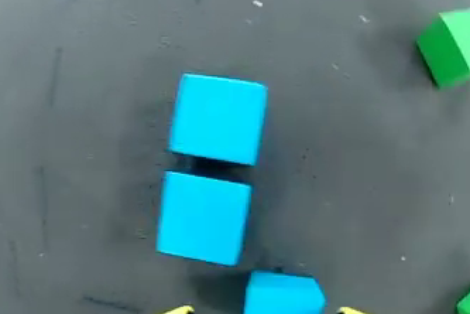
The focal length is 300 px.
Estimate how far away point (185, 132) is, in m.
0.102
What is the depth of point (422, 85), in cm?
13.0
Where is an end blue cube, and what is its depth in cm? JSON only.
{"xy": [218, 116], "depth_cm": 10.2}
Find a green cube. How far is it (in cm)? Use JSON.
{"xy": [459, 48], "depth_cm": 10.0}
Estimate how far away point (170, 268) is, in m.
0.136
